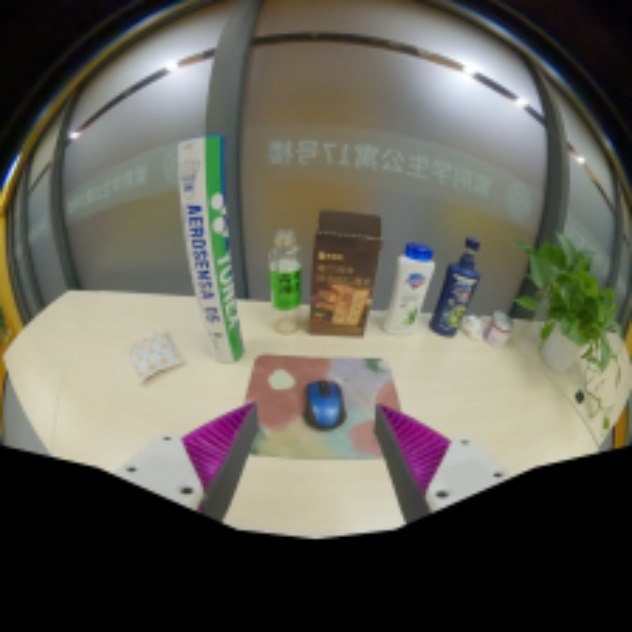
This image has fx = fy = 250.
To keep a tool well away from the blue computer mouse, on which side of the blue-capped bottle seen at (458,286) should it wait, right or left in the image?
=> right
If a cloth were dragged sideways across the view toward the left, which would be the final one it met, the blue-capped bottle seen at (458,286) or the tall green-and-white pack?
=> the tall green-and-white pack
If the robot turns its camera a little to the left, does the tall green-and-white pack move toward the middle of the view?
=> yes
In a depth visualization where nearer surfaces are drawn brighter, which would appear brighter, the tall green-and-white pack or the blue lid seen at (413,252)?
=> the tall green-and-white pack
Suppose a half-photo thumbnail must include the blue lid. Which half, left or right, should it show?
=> right
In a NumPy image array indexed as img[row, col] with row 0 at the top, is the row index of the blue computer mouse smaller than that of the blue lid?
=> no
